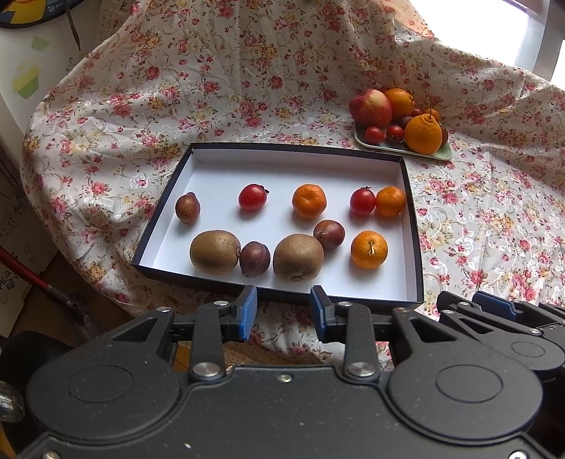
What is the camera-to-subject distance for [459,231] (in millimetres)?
306

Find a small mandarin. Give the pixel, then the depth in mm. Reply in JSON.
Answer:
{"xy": [390, 201], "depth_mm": 299}

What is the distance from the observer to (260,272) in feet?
0.906

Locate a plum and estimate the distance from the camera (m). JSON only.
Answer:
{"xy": [254, 259], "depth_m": 0.271}

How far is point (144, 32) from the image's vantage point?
28.9cm

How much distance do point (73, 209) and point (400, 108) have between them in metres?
0.553

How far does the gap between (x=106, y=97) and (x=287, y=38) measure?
0.328 metres

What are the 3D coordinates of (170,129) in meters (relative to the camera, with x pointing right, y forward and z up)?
(-0.188, 0.379, 0.164)

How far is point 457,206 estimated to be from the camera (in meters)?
0.332

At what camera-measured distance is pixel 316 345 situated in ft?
0.799

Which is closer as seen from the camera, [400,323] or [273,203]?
[400,323]

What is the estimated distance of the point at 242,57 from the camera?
1.278 feet

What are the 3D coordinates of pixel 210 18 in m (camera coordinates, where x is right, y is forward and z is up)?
(-0.129, 0.332, 0.366)

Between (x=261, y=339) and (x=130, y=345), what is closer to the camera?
(x=130, y=345)

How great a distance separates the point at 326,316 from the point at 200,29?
18.68 inches

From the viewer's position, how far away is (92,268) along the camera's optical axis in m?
0.314

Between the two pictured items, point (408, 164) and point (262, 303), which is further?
point (408, 164)

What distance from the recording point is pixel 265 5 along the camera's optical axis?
1.101 ft

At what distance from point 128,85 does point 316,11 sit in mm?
355
